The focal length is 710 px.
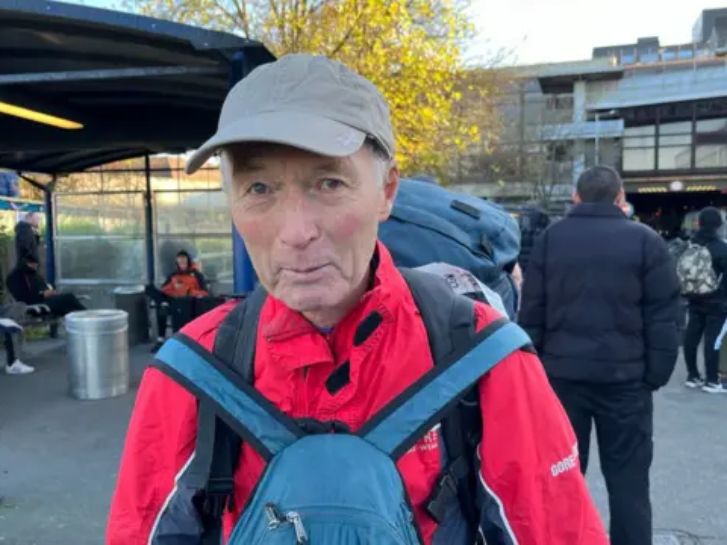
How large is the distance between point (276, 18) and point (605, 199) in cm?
868

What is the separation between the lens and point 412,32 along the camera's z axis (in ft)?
37.5

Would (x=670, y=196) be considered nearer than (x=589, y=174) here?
No

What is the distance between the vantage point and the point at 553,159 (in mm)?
32151

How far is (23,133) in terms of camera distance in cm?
831

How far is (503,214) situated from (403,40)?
30.2 ft

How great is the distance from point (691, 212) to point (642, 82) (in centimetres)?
1094

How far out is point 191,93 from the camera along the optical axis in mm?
6578

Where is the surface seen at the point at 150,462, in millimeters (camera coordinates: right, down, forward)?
(-407, 363, 1327)

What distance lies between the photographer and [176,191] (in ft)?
39.3

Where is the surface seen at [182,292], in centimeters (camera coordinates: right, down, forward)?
(-265, 30, 1019)

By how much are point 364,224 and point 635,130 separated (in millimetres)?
44140

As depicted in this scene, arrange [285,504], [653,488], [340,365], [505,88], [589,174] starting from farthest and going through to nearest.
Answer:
[505,88] > [653,488] > [589,174] > [340,365] > [285,504]

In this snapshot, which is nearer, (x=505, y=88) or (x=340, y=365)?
(x=340, y=365)

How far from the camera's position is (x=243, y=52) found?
4501mm

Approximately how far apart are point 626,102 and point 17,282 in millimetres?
36727

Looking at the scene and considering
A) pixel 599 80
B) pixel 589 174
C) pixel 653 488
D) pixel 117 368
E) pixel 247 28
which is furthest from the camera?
pixel 599 80

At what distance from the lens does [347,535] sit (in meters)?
1.05

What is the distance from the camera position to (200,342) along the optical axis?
137 centimetres

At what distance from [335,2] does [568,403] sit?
8.99 metres

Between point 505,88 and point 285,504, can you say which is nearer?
point 285,504

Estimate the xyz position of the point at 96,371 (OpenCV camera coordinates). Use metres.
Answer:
(-2.79, 1.03, 7.20)

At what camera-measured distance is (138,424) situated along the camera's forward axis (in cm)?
134
